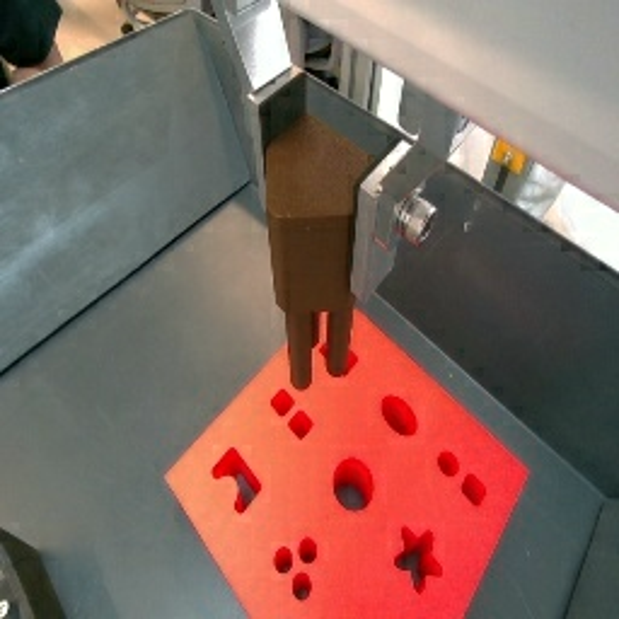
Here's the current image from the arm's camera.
camera to the spot at pixel column 85, row 588 distance pls
I need it in cm. No need to be exact. Leave out the unit.
33
camera to the spot at pixel column 47, row 155 distance pls
I need it in cm. No need to be exact. Leave out the unit.
44
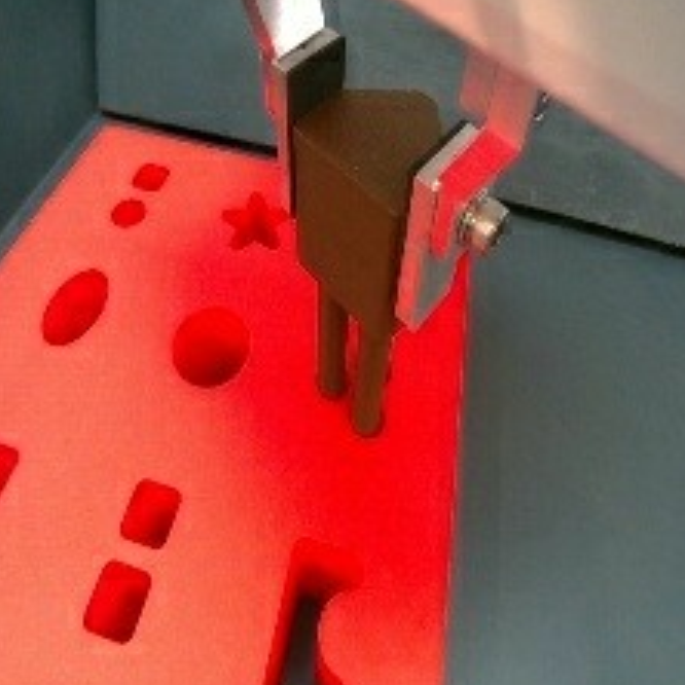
camera to the spot at pixel column 600, row 109 distance pls
I need it in cm. No need to be exact. Leave out the unit.
7
camera to the spot at pixel column 260, row 476 distance pls
I need it in cm. No need to be exact. Leave out the unit.
19
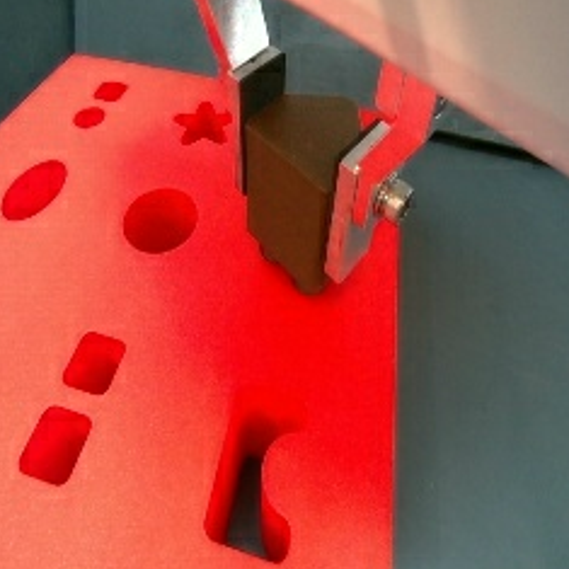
camera to the spot at pixel column 173, row 369 distance pls
I need it in cm. No need to be exact. Leave out the unit.
14
camera to the spot at pixel column 277, row 15 distance pls
I need it in cm. No need to be exact. Leave out the unit.
32
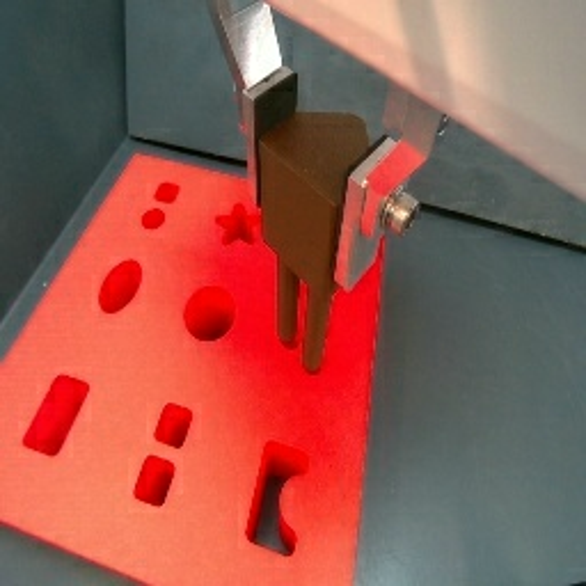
camera to the spot at pixel column 51, row 495 distance pls
I need it in cm. No need to be exact. Leave out the unit.
19
camera to the spot at pixel column 559, row 440 distance pls
I need it in cm. No need to be exact. Leave out the unit.
26
